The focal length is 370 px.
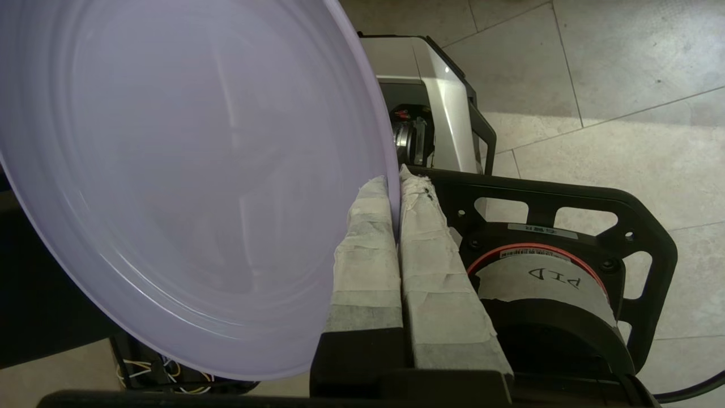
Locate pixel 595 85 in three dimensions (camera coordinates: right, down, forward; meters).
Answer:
(0.577, -0.304, 0.908)

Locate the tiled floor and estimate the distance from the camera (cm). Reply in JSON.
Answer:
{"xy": [595, 84], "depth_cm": 90.7}

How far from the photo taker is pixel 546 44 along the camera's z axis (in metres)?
0.92

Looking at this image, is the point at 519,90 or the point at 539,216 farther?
the point at 519,90

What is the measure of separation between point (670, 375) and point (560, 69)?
958 millimetres

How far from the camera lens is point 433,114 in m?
0.83

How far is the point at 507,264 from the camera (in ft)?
0.65

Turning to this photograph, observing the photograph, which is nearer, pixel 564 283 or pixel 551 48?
pixel 564 283

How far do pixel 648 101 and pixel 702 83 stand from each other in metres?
0.10

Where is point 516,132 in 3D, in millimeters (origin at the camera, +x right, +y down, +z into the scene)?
(420, -206, 1009)

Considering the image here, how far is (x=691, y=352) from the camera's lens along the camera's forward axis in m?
1.04

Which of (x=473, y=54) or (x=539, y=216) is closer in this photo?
(x=539, y=216)

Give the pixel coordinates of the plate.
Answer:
(187, 169)

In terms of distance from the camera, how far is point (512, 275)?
0.655 feet

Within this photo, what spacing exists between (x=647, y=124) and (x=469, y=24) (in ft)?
1.69

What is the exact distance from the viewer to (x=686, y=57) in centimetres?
83.1

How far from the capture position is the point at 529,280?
7.58 inches

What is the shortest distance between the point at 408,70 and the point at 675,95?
645 millimetres

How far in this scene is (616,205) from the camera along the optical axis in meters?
0.21
